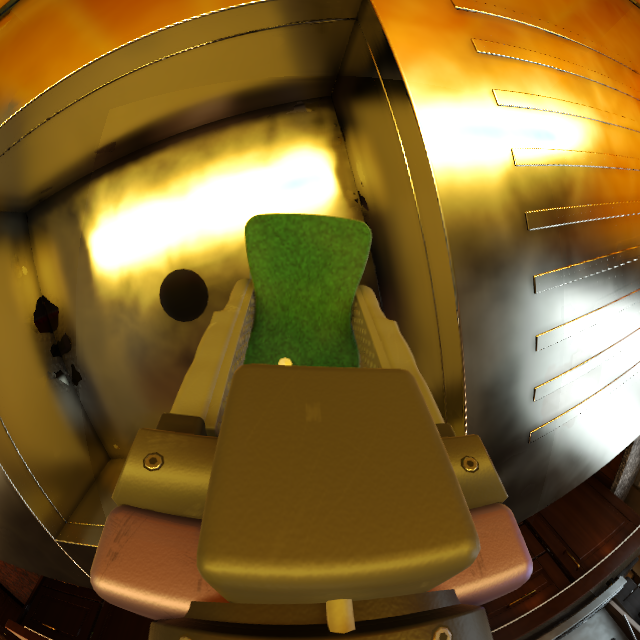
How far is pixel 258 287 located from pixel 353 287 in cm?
4.6

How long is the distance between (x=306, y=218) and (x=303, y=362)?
73mm

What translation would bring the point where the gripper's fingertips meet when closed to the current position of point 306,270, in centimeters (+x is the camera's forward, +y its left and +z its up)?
(-1.8, -0.2, 1.1)

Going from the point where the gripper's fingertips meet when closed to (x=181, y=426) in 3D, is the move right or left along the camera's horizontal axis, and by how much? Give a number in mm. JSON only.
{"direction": "left", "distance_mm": 26}

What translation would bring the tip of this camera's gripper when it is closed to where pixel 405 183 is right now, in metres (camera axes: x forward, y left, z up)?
(0.012, -0.063, 0.074)

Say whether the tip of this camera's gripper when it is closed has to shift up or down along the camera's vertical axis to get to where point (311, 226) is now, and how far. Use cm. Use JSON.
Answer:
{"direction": "up", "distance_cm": 3.2}

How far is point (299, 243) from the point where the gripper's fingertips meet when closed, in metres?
0.032

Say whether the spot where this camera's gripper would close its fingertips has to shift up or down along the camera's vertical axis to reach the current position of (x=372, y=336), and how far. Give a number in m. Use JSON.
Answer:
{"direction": "down", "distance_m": 0.020}

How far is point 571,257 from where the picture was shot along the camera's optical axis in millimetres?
162

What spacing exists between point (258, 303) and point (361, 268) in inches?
2.10

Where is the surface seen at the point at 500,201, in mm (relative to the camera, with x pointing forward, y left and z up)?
(150, -104, 68)

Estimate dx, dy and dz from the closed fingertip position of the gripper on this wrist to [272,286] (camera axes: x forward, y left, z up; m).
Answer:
(-0.019, 0.014, 0.003)

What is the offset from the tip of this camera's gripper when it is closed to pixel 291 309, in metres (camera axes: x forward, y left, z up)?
(-0.014, 0.005, -0.008)

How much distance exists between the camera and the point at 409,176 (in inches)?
6.76

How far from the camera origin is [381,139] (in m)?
0.192

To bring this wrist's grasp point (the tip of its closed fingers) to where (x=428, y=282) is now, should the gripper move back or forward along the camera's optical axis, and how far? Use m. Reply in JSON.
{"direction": "forward", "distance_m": 0.024}

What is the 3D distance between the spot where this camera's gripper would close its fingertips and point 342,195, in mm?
172

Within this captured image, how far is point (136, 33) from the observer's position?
0.105 m

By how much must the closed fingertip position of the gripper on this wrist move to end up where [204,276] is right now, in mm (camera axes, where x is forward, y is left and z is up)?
(131, 108, 31)

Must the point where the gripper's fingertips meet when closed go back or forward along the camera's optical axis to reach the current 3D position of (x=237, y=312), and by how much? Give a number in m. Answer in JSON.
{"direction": "back", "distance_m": 0.041}
